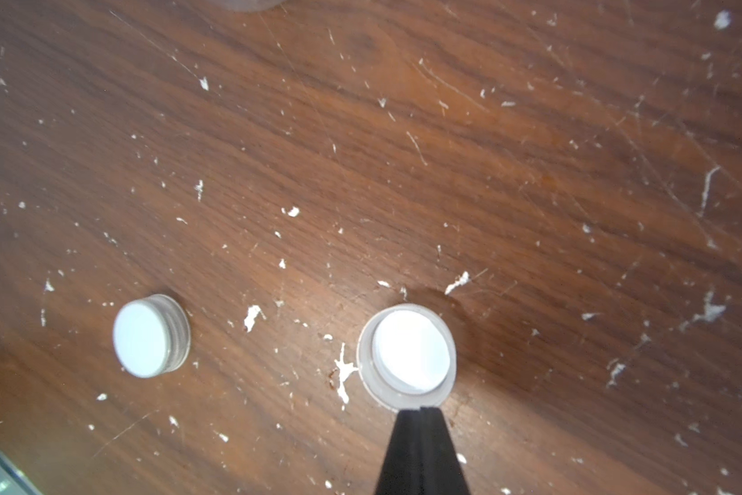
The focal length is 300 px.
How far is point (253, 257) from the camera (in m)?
0.15
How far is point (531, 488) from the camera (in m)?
0.12
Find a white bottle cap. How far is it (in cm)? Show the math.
Location: (151, 324)
Edges: (114, 347), (188, 325)
Size in pixels = √((188 - 114)² + (347 - 325)²) = 77 px
Real size ≈ 4.1 cm
Depth = focal length · real size / size in pixels = 300 · 4.1 / 77 = 16.0 cm
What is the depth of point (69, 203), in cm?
18.7
